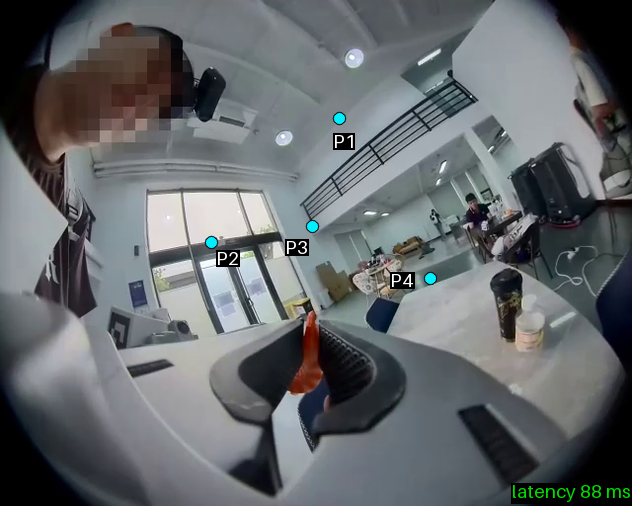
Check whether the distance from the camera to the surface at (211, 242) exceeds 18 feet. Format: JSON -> {"value": false}
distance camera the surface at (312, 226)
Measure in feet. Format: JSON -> {"value_ft": 17.6}
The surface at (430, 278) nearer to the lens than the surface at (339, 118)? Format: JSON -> {"value": true}
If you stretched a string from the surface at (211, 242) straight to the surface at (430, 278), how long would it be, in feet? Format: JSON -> {"value_ft": 16.7}
